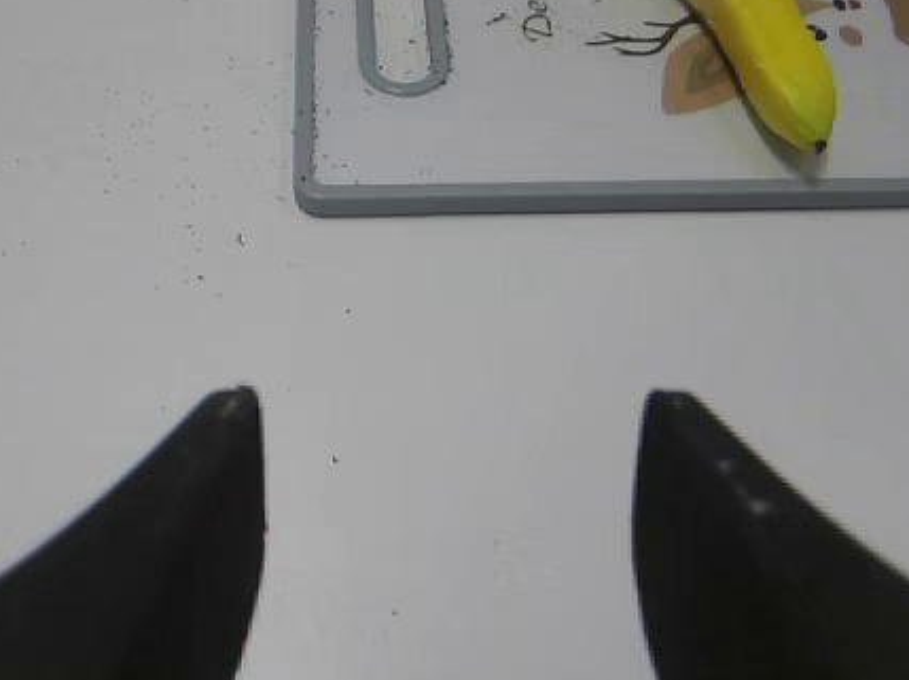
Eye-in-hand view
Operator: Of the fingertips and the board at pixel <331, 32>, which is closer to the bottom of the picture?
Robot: The fingertips are closer to the bottom edge than the board at pixel <331, 32>.
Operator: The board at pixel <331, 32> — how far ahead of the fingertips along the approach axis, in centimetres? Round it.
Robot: About 37 centimetres along the axis.
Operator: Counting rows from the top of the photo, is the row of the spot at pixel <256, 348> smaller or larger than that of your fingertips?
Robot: The row number is smaller for the spot at pixel <256, 348>.
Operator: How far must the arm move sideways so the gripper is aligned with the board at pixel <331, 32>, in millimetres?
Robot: Something like 49 millimetres left.
